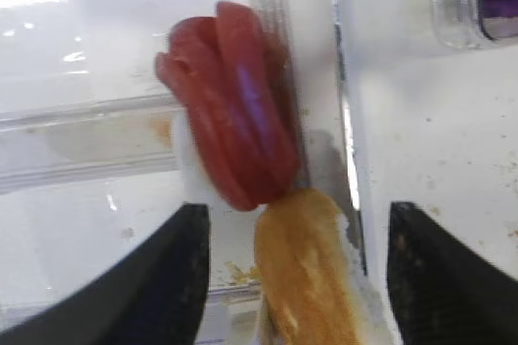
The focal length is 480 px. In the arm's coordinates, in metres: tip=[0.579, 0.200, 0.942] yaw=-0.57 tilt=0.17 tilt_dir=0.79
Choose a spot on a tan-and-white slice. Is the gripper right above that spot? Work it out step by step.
Tan-and-white slice: pixel (309, 298)
Spot straight below the gripper: (290, 162)
Error right in the image ≈ 0.007 m
Error up in the image ≈ -0.054 m
Image right, in the arm's axes = (cos(yaw), sin(yaw)) = (cos(-0.57), sin(-0.57)) = (0.842, -0.540)
Image up, in the arm's axes = (-sin(yaw), cos(yaw)) = (0.540, 0.842)
Move = error right × image right + error up × image up = 0.007 × (0.842, -0.540) + (-0.054) × (0.540, 0.842) = (-0.023, -0.049) m
Target = tip + move = (0.579, 0.200) + (-0.023, -0.049) = (0.556, 0.151) m
Length of the move = √((-0.023)² + (-0.049)²) = 0.054 m
Lined up (within 0.02 m)? 0.054 ≥ 0.02, so no
